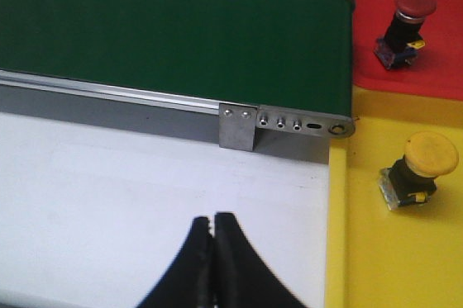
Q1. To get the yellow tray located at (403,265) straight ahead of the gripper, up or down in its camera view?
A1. Down.

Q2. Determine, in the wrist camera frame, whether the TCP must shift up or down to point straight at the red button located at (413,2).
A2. Up.

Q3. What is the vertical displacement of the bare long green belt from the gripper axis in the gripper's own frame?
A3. Up by 6 mm.

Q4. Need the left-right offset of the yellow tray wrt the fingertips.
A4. Right by 152 mm.

